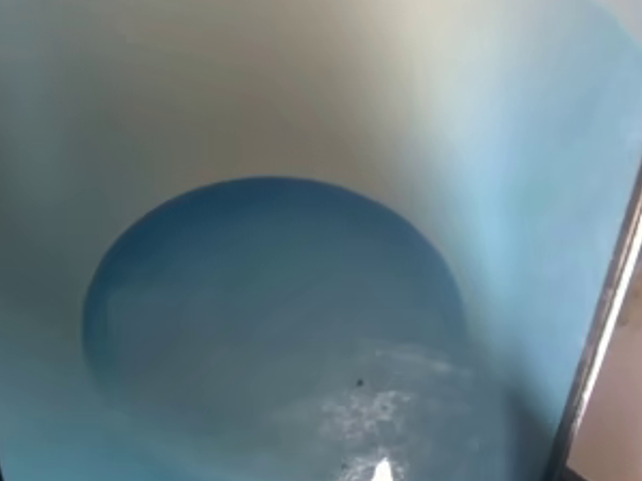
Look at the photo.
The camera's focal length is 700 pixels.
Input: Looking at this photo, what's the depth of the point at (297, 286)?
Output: That's 3 inches.
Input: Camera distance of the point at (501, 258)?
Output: About 3 inches from the camera.
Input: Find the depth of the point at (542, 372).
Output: The depth is 3 inches.
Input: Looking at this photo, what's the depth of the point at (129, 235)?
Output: Close to 3 inches.
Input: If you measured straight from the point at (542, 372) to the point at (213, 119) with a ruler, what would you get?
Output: About 2 inches, straight-line.
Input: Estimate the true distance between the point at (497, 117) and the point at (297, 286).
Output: The distance is about 1 inch.
